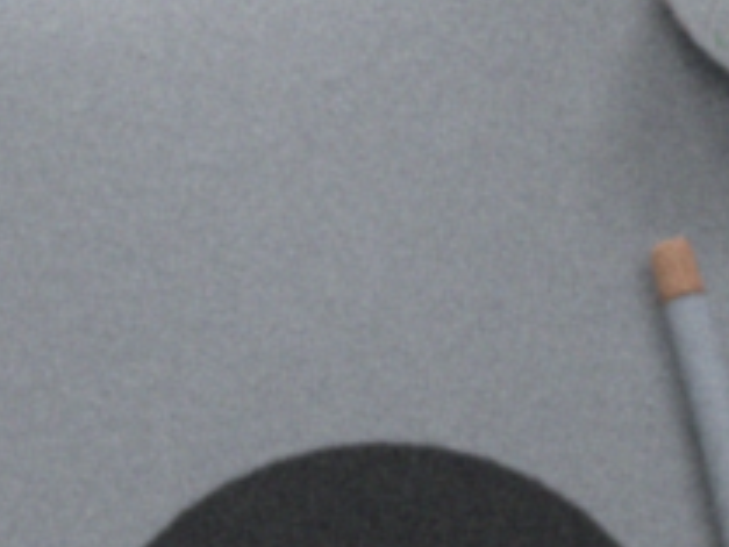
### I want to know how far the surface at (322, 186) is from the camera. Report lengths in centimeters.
Roughly 25.3 centimeters.

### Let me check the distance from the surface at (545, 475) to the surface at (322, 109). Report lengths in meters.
Roughly 0.095 meters.

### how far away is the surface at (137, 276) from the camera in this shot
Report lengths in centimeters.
Roughly 24.6 centimeters.

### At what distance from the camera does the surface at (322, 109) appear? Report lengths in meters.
Roughly 0.259 meters.

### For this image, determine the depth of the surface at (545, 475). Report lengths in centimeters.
Roughly 23.2 centimeters.

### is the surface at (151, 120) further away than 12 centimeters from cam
Yes.

